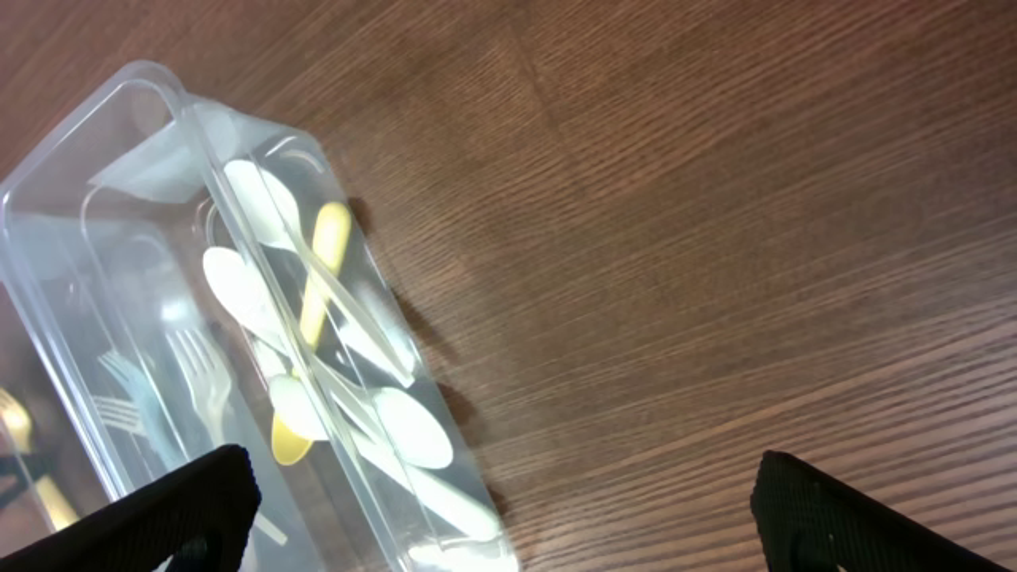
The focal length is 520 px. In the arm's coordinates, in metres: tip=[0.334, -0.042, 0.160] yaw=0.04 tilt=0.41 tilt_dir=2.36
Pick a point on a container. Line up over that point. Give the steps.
Container: pixel (124, 197)
Going straight down, the gripper lands at: (603, 312)
Error right in the image ≈ -0.266 m
Error up in the image ≈ 0.057 m
Image right, in the arm's axes = (cos(yaw), sin(yaw)) = (cos(0.04), sin(0.04)) = (0.999, 0.040)
Image up, in the arm's axes = (-sin(yaw), cos(yaw)) = (-0.040, 0.999)
Move = error right × image right + error up × image up = -0.266 × (0.999, 0.040) + 0.057 × (-0.040, 0.999) = (-0.268, 0.046) m
Goal = tip + move = (0.334, -0.042) + (-0.268, 0.046) = (0.066, 0.004) m
Distance to move = √((-0.268)² + 0.046²) = 0.272 m
Already lined up (within 0.02 m)? 0.272 ≥ 0.02, so no
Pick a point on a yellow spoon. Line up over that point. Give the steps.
Yellow spoon: pixel (334, 223)
Going straight down, the gripper lands at: (603, 312)
Error right in the image ≈ -0.146 m
Error up in the image ≈ 0.043 m
Image right, in the arm's axes = (cos(yaw), sin(yaw)) = (cos(0.04), sin(0.04)) = (0.999, 0.040)
Image up, in the arm's axes = (-sin(yaw), cos(yaw)) = (-0.040, 0.999)
Move = error right × image right + error up × image up = -0.146 × (0.999, 0.040) + 0.043 × (-0.040, 0.999) = (-0.148, 0.037) m
Goal = tip + move = (0.334, -0.042) + (-0.148, 0.037) = (0.186, -0.005) m
Distance to move = √((-0.148)² + 0.037²) = 0.153 m
Already lined up (within 0.02 m)? 0.153 ≥ 0.02, so no
